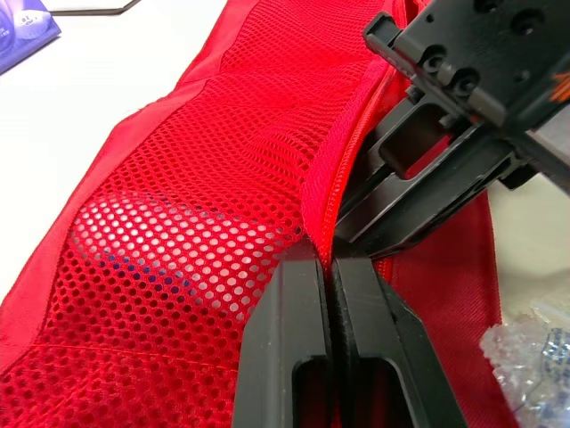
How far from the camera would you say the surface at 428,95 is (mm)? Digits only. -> 115
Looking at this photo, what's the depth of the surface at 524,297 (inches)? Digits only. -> 5.5
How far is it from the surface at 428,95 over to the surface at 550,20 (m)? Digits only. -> 0.036
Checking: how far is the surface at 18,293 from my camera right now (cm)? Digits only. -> 12.9
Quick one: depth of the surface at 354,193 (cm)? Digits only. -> 11.9
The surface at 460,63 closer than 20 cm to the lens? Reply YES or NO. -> YES
